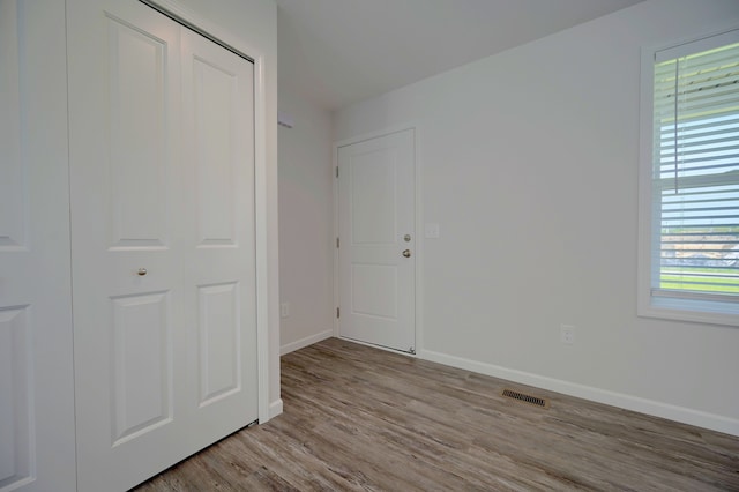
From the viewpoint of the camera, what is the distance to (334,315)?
3410 millimetres

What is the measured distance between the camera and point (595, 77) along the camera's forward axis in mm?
2006

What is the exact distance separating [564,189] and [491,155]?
0.59 meters

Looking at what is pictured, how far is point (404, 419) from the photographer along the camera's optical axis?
1822mm

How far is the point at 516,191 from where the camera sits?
7.60 feet

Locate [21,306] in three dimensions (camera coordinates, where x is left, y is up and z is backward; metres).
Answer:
(1.17, -0.20, -1.03)

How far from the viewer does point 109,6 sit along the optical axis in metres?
1.21

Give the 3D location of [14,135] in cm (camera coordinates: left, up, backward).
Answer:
(118, 37, -102)

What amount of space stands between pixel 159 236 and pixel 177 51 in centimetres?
87

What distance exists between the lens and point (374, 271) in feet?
10.2

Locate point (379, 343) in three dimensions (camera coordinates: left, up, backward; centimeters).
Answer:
(-10, -98, -307)

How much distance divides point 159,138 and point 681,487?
2756 mm

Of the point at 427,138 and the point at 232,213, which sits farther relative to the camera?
the point at 427,138

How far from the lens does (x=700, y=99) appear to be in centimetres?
176

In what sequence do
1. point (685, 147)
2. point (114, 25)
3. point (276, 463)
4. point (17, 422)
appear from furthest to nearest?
point (685, 147), point (276, 463), point (114, 25), point (17, 422)

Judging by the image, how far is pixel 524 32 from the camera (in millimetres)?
2109

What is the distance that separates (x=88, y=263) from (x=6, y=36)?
2.57 ft

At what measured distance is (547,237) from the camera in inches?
86.5

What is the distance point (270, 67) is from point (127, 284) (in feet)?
4.58

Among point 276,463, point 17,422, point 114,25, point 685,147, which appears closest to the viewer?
point 17,422

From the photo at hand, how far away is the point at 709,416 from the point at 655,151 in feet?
5.06

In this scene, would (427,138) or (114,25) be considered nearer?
(114,25)

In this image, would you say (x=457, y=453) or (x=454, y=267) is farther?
(x=454, y=267)
